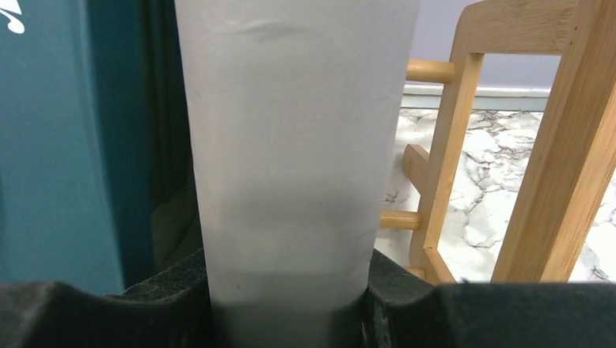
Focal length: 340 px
<question>Depth reading at point (136, 142)?
A) 9.1 cm B) 6.1 cm</question>
<answer>A</answer>
<question>Find the distance between point (42, 39) and the camera.
A) 7.3 cm B) 13.2 cm C) 24.0 cm</question>
<answer>A</answer>
<question>what is distance between point (136, 142) and point (369, 13)
A) 6.8 cm B) 16.3 cm C) 10.5 cm D) 4.4 cm</question>
<answer>A</answer>
